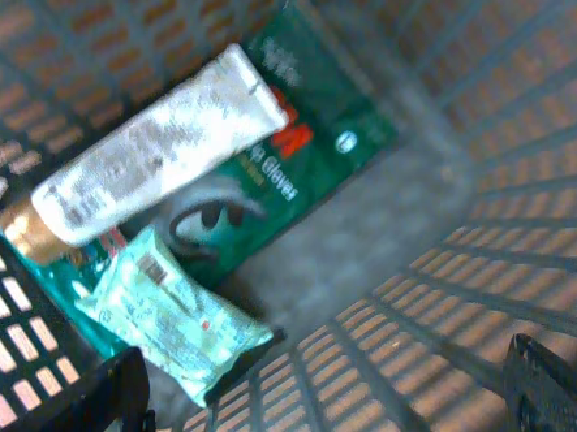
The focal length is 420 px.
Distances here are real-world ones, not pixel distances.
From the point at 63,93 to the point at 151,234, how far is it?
0.362 feet

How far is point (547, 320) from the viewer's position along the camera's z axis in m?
0.167

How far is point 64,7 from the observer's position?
0.229 m

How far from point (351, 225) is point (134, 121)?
187mm

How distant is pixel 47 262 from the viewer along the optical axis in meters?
0.311

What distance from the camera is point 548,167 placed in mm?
269

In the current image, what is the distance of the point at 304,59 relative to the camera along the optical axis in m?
0.353

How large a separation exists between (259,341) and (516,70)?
26.4 centimetres

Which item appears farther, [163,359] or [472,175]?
[472,175]

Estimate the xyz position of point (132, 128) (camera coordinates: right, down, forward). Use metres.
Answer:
(-0.113, -0.064, 0.315)

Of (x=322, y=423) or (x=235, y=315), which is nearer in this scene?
(x=322, y=423)

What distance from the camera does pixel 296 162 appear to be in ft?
1.143

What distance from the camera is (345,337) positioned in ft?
0.940

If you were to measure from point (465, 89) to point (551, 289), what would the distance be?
0.185m

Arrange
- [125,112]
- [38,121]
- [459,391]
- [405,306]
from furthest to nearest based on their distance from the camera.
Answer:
[125,112], [38,121], [405,306], [459,391]

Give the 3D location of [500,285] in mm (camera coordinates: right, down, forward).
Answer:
(114, 37, 219)

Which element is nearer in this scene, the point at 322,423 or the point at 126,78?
the point at 322,423

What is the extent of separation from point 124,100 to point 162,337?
181mm

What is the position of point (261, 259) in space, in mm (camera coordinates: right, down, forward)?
(-22, 36, 353)

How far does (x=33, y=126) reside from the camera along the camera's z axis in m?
0.299

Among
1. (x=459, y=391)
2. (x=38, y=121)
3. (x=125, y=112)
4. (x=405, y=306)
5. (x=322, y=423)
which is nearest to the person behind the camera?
(x=459, y=391)

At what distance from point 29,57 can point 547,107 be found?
0.310 metres

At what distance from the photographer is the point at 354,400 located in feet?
0.675
